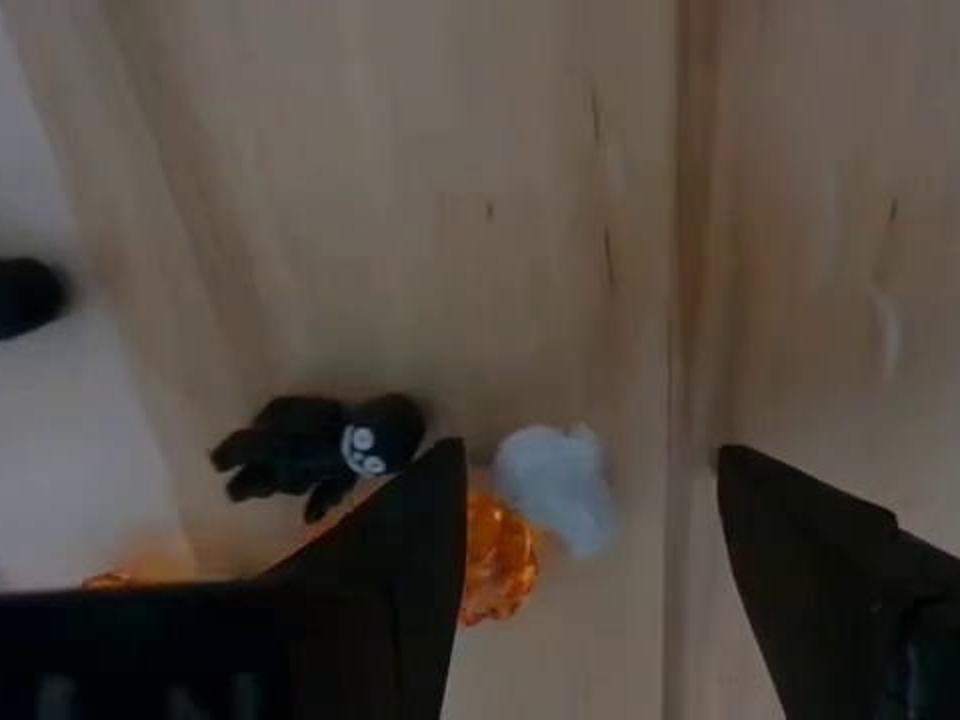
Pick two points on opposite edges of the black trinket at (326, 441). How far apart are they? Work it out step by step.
True span: about 3.4 cm
Edges: (230, 499), (405, 394)
Apparent span = sqrt((405 - 230)^2 + (499 - 394)^2) = 204 px
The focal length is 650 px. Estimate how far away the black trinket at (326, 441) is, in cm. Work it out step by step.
Depth = focal length * true span / apparent span = 650 * 3.4 / 204 = 10.8 cm
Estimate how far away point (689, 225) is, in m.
0.10
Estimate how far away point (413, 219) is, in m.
0.10
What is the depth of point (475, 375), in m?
0.11
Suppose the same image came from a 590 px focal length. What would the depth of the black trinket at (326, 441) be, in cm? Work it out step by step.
Depth = focal length * true span / apparent span = 590 * 3.4 / 204 = 9.8 cm
